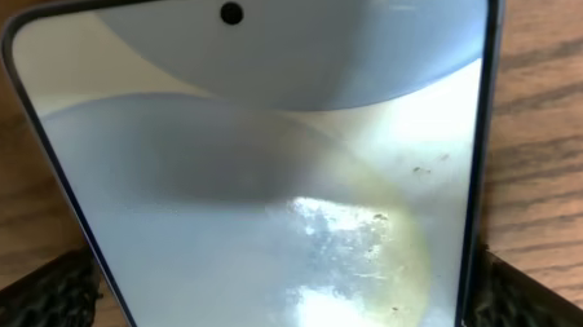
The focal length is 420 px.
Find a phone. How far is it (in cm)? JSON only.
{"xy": [257, 100], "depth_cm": 7.0}
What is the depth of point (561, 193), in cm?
8.4
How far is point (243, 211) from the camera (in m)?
0.081
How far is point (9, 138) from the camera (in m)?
0.081
